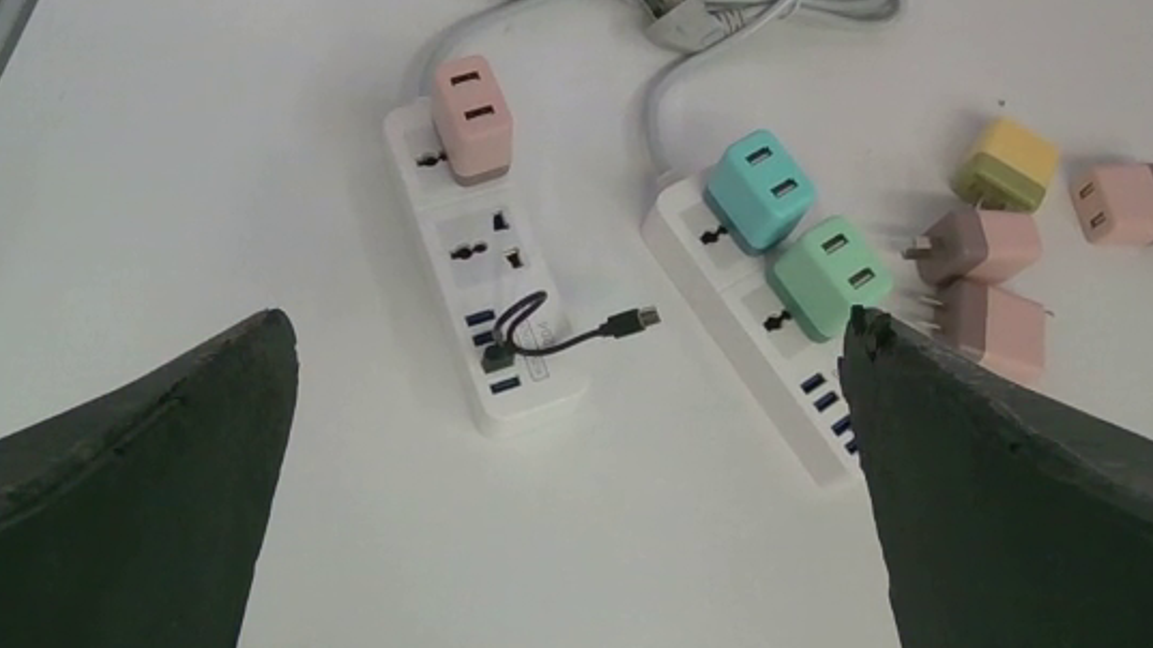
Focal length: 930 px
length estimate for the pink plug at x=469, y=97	2.2 inches
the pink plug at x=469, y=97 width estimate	1.2 inches
